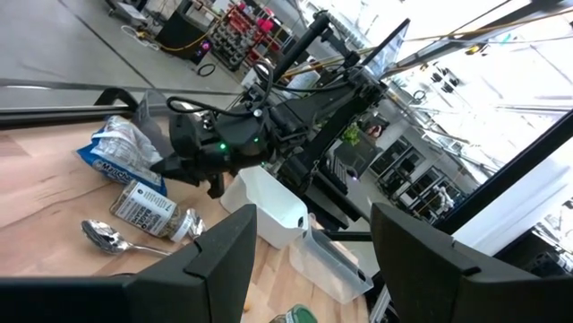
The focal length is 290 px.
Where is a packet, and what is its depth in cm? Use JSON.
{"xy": [120, 153], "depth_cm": 43.6}
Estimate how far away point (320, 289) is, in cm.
64.9
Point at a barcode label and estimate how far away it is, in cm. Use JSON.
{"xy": [146, 209], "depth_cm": 40.6}
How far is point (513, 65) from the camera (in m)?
3.616
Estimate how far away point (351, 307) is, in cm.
68.9
